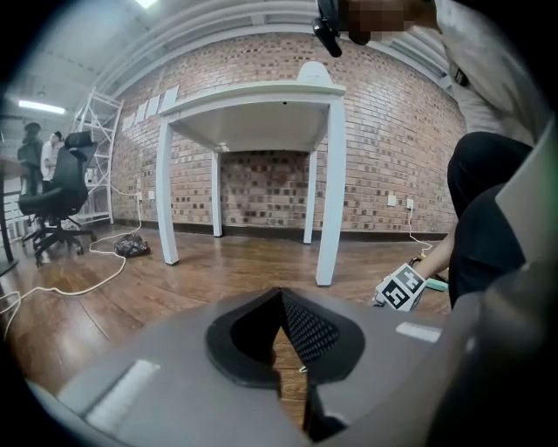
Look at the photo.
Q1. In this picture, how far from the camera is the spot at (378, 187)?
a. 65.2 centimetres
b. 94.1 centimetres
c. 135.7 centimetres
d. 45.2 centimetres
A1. b. 94.1 centimetres

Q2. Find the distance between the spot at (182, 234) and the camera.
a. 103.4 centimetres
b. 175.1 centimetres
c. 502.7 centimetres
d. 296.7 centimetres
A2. a. 103.4 centimetres

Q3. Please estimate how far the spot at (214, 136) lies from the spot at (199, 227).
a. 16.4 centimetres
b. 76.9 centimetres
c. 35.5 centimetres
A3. b. 76.9 centimetres

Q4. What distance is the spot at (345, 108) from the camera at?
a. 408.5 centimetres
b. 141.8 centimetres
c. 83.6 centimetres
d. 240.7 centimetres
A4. c. 83.6 centimetres

